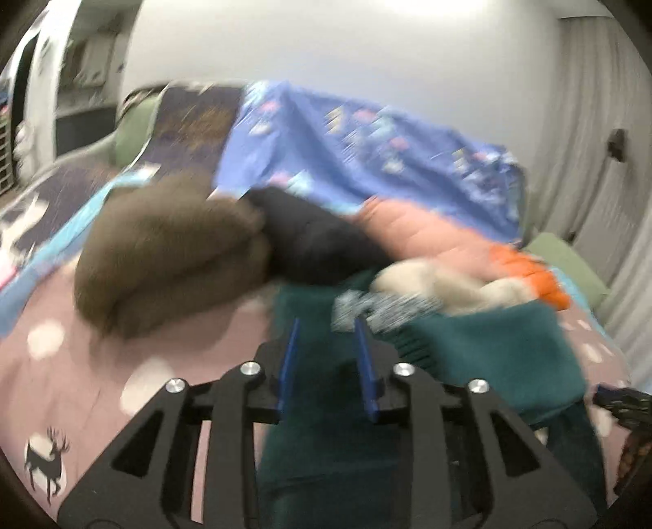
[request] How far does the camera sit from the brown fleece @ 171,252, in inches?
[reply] Roughly 9.1 in.
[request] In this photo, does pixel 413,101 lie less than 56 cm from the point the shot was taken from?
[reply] No.
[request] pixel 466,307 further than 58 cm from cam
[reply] No.
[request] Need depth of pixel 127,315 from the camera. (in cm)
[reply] Roughly 22.1 cm.
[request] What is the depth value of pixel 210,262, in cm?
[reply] Roughly 27.7 cm.
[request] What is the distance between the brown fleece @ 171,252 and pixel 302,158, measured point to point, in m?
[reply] Roughly 0.835 m.
